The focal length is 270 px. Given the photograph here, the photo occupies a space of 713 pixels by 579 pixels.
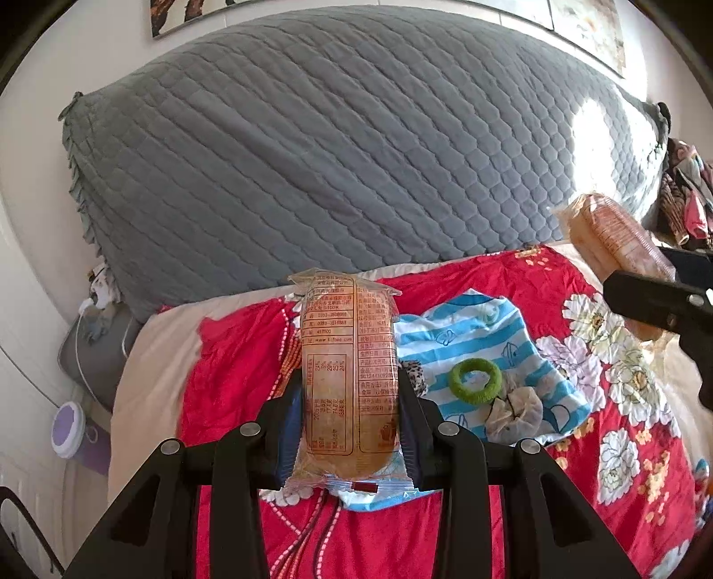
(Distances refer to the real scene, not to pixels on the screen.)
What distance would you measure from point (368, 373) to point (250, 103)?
510 mm

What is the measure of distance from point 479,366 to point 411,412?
0.313m

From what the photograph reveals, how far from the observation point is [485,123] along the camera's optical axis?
1.457 ft

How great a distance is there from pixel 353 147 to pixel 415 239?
0.241m

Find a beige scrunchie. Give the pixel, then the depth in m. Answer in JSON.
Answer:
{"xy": [513, 413], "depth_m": 0.279}

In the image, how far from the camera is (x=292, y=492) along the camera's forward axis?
278mm

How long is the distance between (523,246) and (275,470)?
0.771 m

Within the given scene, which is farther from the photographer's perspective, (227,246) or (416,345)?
(227,246)

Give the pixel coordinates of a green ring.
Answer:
(475,381)

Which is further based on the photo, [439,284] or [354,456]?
[439,284]

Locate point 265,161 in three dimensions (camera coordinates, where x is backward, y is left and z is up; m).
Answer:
(-0.444, 0.161, 0.266)

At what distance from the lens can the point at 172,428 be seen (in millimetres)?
340

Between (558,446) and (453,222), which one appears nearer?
(558,446)

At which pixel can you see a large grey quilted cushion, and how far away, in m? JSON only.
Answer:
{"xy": [356, 146], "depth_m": 0.457}

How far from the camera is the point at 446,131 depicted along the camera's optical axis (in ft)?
1.487

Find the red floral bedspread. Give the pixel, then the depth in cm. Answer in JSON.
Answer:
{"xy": [231, 373], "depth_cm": 40.6}

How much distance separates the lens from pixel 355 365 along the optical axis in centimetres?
10.5

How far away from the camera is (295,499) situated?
0.273m

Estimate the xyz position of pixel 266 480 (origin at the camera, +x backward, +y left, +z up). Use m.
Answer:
(-0.061, 0.023, -0.048)

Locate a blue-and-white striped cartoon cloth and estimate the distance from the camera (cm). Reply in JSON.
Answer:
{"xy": [481, 339], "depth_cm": 39.8}

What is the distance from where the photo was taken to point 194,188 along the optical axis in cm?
44.0

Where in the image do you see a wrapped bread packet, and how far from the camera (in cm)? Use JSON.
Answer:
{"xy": [348, 373], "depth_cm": 10.4}

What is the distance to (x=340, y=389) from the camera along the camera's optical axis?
102 mm
